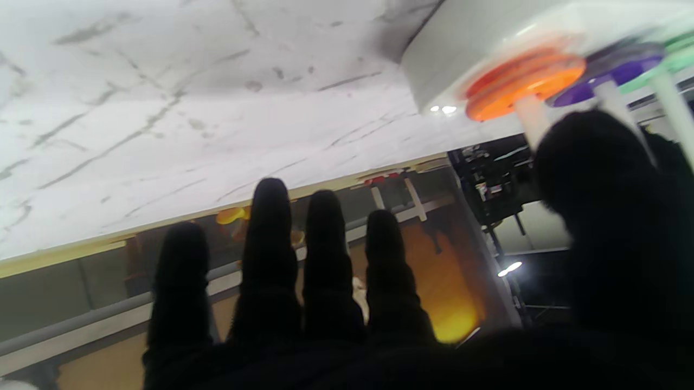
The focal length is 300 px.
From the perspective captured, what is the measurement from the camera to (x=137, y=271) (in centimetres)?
51.3

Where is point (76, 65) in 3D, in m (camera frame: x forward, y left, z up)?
(0.099, 0.088, 0.044)

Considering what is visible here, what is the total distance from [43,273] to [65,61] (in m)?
0.53

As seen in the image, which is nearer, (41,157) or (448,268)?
(41,157)

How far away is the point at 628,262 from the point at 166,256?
12.7cm

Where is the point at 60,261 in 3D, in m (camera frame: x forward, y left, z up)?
(0.460, 0.434, -0.104)

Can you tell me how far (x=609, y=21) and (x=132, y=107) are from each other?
0.670ft

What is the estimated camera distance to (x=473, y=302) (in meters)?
0.85

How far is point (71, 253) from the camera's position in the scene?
0.46 m

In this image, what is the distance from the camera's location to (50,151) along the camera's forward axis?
141mm

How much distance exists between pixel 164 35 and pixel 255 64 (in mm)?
38

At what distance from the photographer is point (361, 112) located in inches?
8.67

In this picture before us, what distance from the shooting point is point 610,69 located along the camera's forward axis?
15.9 centimetres

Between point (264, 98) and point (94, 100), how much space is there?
0.07m

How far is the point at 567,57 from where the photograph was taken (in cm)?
12.4

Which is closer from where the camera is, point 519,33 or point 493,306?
point 519,33

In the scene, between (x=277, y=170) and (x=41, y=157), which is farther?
(x=277, y=170)

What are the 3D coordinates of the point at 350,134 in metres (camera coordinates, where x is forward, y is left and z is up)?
(0.257, -0.012, 0.054)

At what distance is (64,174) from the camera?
165 millimetres

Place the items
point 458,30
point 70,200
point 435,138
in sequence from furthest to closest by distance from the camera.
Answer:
point 435,138 > point 70,200 > point 458,30

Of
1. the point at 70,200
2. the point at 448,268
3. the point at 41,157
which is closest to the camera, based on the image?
the point at 41,157

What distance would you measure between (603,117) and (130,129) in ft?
0.59

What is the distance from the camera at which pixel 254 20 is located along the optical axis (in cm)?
10.6
